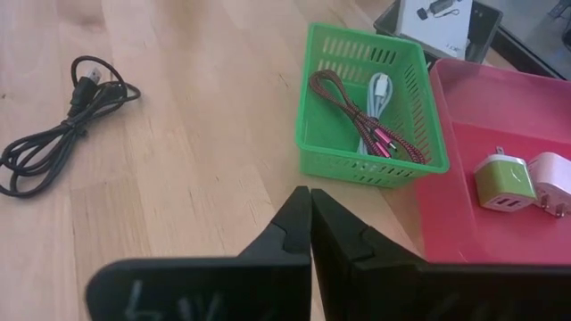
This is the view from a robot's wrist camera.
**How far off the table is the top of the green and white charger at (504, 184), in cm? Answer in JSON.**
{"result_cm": 3.3}

